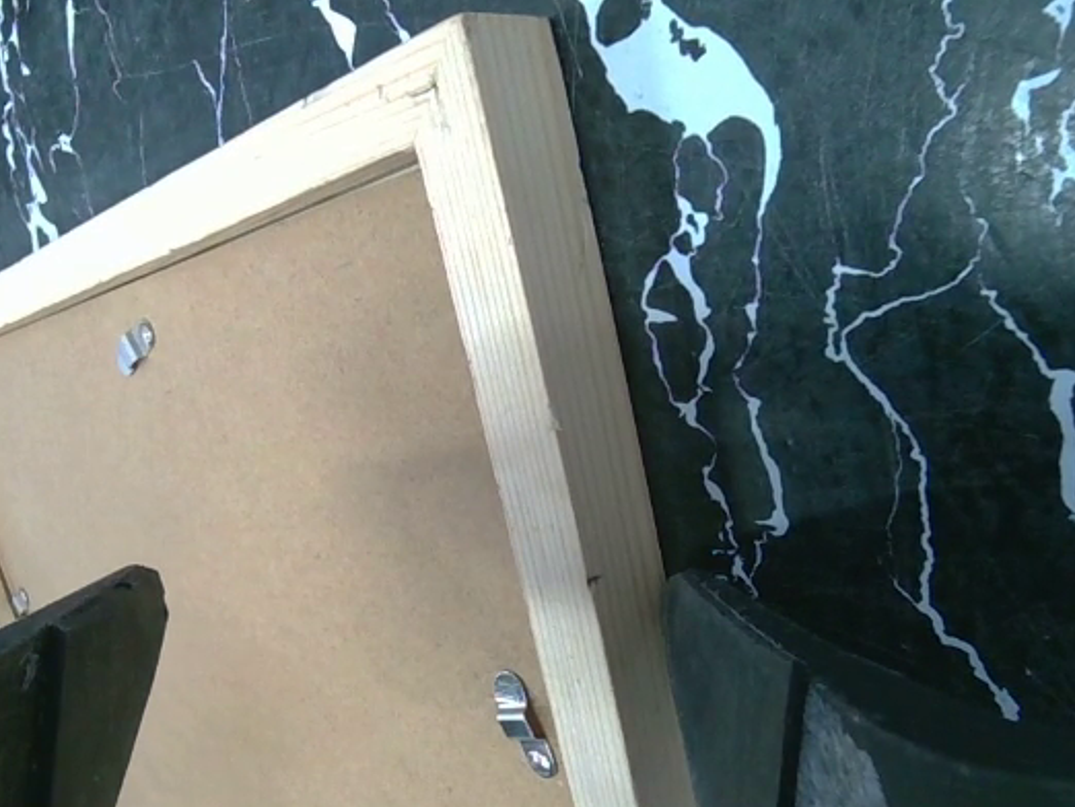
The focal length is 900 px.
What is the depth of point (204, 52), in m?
0.19
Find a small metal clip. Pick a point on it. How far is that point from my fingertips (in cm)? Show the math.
Where the fingertips would meet: at (407, 588), depth ≈ 14.9 cm
Small metal clip: at (509, 688), depth ≈ 17.6 cm
Forward = object depth - fingertip depth = 17.6 - 14.9 = 2.7 cm
Right of the fingertips ≈ 1.9 cm
Down from the fingertips ≈ 2.3 cm
Total distance = √(forward² + right² + down²) = √(2.7² + 1.9² + 2.3²) = 4.0 cm
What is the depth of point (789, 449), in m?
0.13
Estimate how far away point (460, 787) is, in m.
0.20
